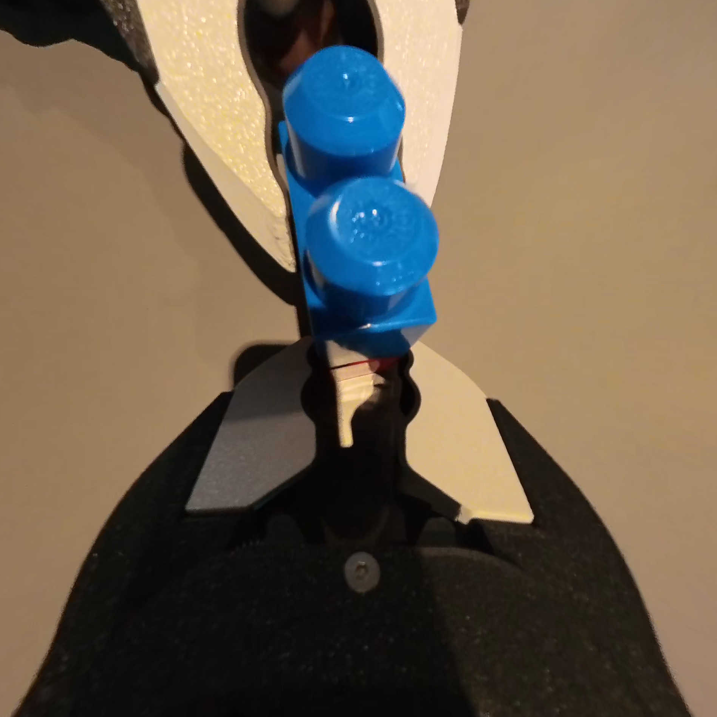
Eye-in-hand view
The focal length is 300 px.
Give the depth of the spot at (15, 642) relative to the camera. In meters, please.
0.112

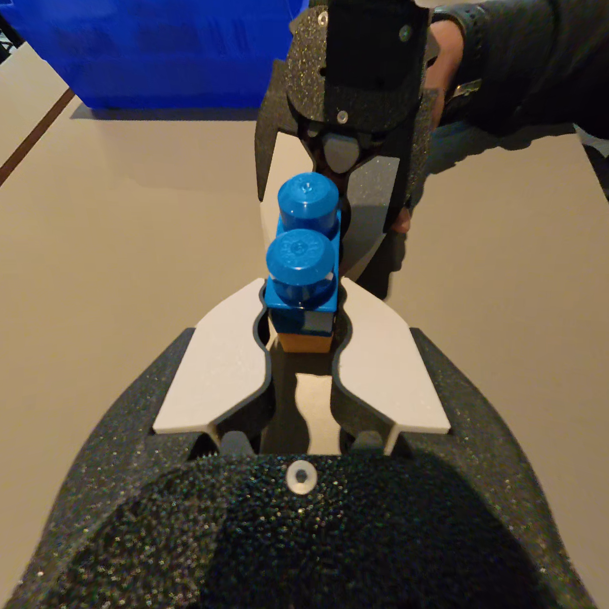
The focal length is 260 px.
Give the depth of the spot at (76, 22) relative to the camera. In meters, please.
0.241

